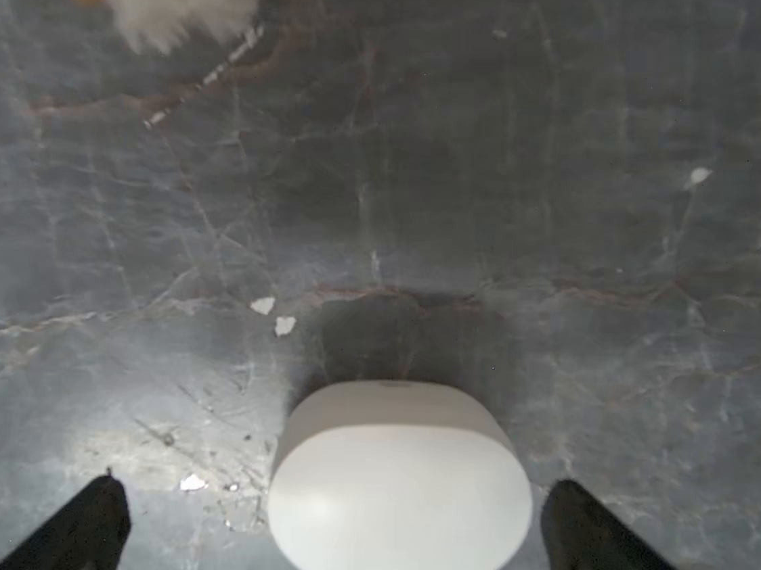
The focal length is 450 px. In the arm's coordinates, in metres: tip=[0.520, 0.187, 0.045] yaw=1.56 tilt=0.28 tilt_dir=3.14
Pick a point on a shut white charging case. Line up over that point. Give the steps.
Shut white charging case: pixel (397, 508)
Spot straight below the gripper: (333, 481)
Offset right in the image: about 0.015 m
Offset up in the image: about -0.007 m
Image right, in the arm's axes = (cos(yaw), sin(yaw)) = (cos(1.56), sin(1.56)) = (0.011, 1.000)
Image up, in the arm's axes = (-sin(yaw), cos(yaw)) = (-1.000, 0.011)
Move = offset right * image right + offset up * image up = 0.015 * (0.011, 1.000) + (-0.007) * (-1.000, 0.011) = (0.007, 0.015) m
Target = tip + move = (0.520, 0.187) + (0.007, 0.015) = (0.527, 0.202) m
Distance to move = sqrt(0.007^2 + 0.015^2) = 0.017 m
Lined up before the move (within 0.02 m)? 0.017 < 0.02, so yes
